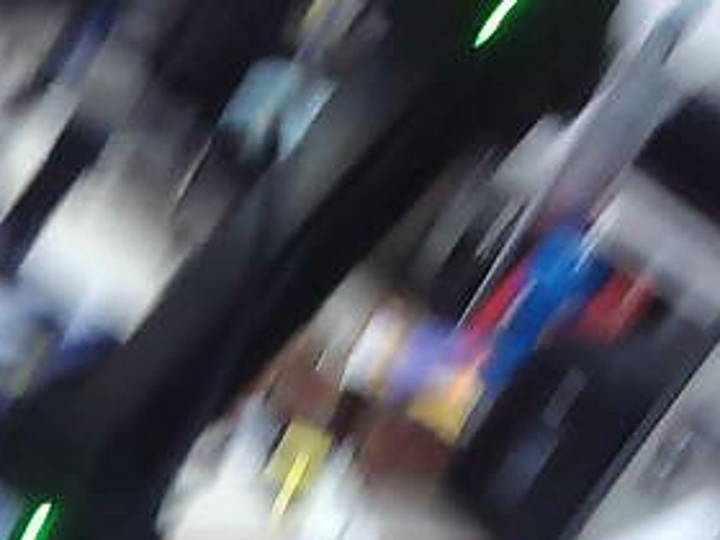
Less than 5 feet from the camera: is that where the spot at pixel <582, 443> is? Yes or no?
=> No.
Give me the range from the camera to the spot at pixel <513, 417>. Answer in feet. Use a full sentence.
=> The spot at pixel <513, 417> is at a depth of 8.9 feet.
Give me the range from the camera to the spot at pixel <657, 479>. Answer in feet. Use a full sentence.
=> The picture puts the spot at pixel <657, 479> at a depth of 8.2 feet.
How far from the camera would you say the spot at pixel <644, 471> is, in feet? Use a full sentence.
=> The depth at the spot at pixel <644, 471> is 8.2 feet.
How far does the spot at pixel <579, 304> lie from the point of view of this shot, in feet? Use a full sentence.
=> The spot at pixel <579, 304> sits 9.2 feet from the camera.
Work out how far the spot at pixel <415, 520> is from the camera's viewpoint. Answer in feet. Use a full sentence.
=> The distance between the camera and the spot at pixel <415, 520> comes out to 8.6 feet.
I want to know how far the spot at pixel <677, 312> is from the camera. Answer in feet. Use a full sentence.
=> The camera sees the spot at pixel <677, 312> at a depth of 8.9 feet.
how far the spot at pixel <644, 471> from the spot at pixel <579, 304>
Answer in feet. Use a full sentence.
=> The distance separating the spot at pixel <644, 471> and the spot at pixel <579, 304> is roughly 1.5 feet.
